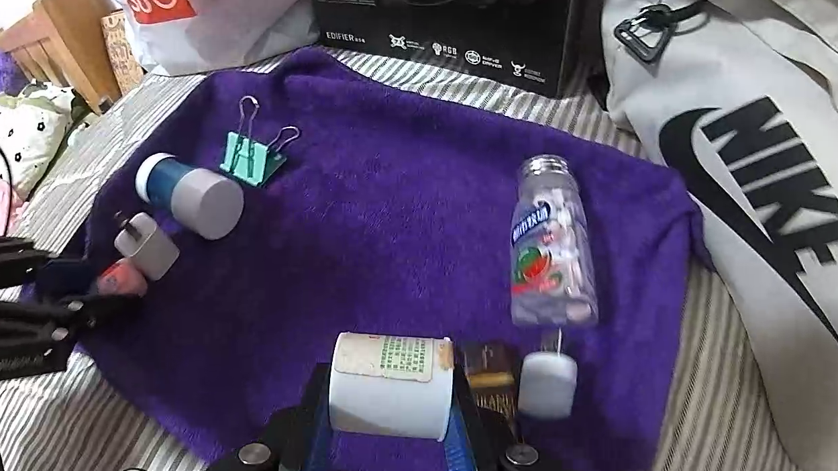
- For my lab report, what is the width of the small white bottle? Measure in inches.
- Probably around 1.2 in.
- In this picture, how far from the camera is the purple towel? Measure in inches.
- Its depth is about 8.3 in.
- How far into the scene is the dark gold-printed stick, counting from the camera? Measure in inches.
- It's about 6.4 in away.
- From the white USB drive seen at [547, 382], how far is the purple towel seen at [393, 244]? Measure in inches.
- 4.1 in or so.
